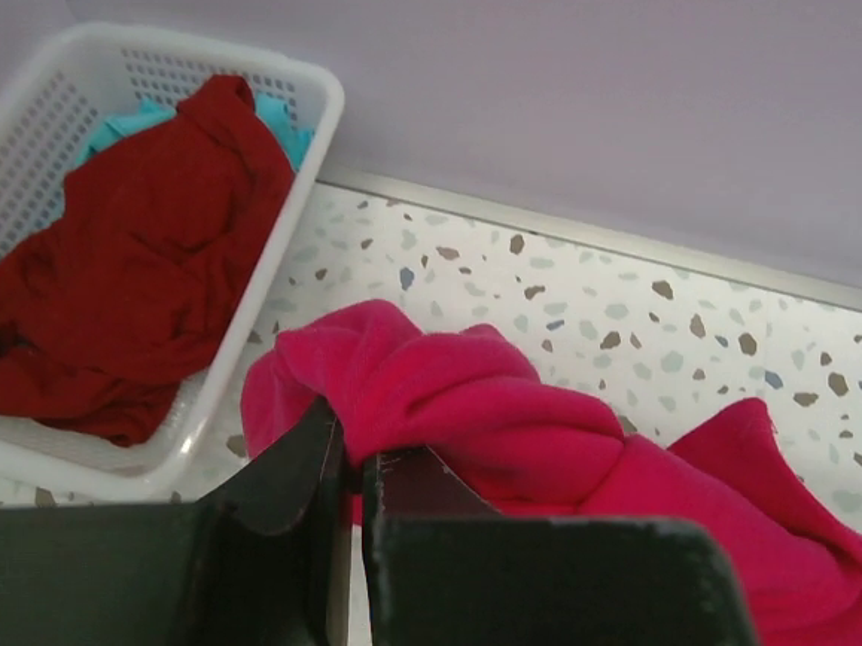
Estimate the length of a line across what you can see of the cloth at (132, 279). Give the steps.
Actual size ≈ 26.3 cm
Opposite edges: (4, 414), (271, 136)
Size in the image = √((271 − 4)² + (414 − 136)²) = 385 px
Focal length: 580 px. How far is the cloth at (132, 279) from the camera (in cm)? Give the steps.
Depth = focal length × actual size ÷ size in the image = 580 × 26.3 ÷ 385 = 39.6 cm
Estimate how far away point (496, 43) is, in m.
0.399
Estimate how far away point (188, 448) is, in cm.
34.1
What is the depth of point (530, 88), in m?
0.422
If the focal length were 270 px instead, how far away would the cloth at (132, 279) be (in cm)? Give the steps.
Depth = focal length × actual size ÷ size in the image = 270 × 26.3 ÷ 385 = 18.4 cm
